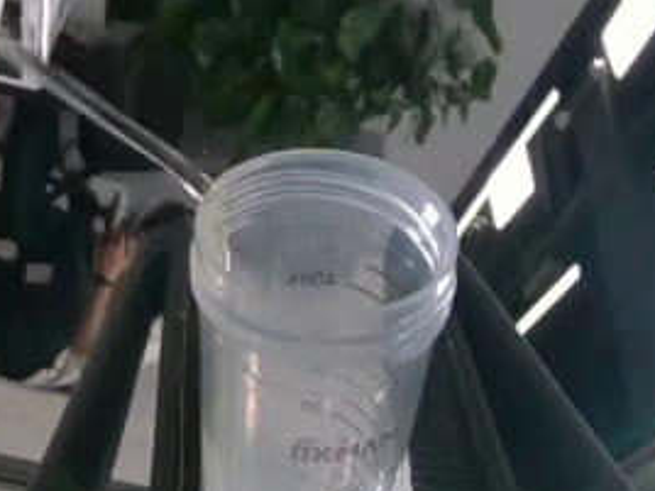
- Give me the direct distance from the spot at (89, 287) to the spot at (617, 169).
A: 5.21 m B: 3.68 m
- B
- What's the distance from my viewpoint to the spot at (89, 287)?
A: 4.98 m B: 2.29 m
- B
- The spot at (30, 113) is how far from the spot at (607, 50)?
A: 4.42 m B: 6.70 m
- A
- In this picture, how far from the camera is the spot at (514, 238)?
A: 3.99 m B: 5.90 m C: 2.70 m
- B
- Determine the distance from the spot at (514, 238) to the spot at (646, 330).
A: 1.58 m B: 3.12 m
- A
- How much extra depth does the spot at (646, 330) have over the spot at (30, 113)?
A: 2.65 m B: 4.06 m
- A
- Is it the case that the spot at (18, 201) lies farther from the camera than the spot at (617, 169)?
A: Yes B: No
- B
